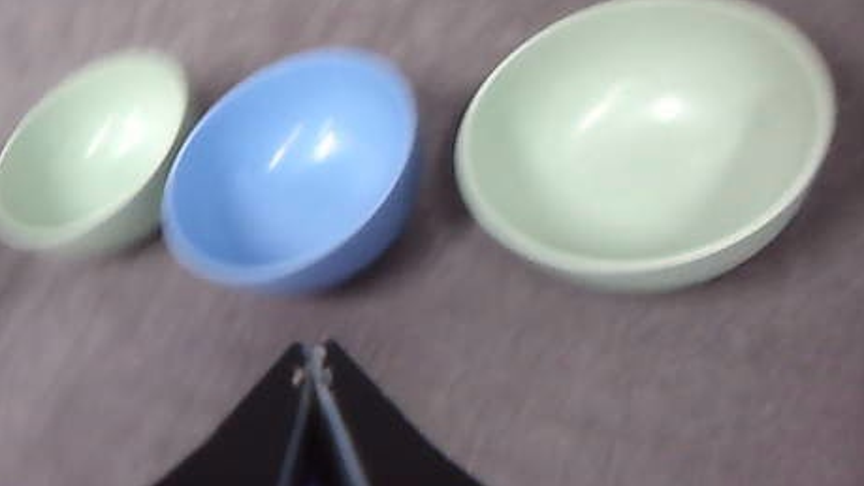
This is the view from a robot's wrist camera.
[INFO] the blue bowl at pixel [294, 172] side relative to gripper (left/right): left
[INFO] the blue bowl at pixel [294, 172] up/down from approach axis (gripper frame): down: 83 mm
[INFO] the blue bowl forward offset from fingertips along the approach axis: 328 mm
